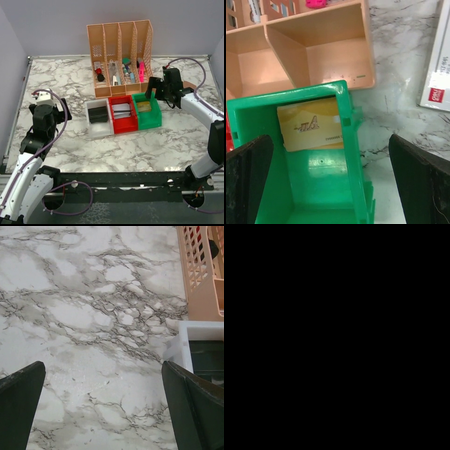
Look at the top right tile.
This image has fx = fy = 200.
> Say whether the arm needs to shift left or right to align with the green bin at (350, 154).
right
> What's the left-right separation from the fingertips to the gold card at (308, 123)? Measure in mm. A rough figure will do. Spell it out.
thirty millimetres to the left
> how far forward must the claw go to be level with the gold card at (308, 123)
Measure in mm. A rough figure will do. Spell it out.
seventy millimetres
